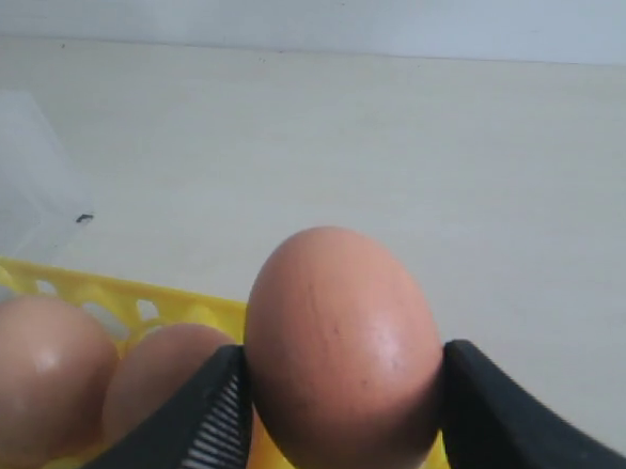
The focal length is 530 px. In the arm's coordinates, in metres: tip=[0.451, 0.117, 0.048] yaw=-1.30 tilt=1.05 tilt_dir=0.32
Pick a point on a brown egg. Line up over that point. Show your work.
Brown egg: at (341, 358)
Going straight down, the gripper lands at: (343, 383)
Gap right in the image: about 0.001 m
Gap up in the image: about -0.008 m, ignoring height (the point only appears above the landing spot because of the viewpoint)
Image right, in the arm's axes = (cos(yaw), sin(yaw)) = (cos(-1.30), sin(-1.30)) = (0.267, -0.964)
Image up, in the arm's axes = (-sin(yaw), cos(yaw)) = (0.964, 0.267)
Move = gap right * image right + gap up * image up = 0.001 * (0.267, -0.964) + (-0.008) * (0.964, 0.267) = (-0.007, -0.003) m
Target = tip + move = (0.451, 0.117) + (-0.007, -0.003) = (0.444, 0.114) m
Length of the move = sqrt((-0.007)^2 + (-0.003)^2) = 0.008 m
Lined up before moving (within 0.02 m)? 0.008 < 0.02, so yes
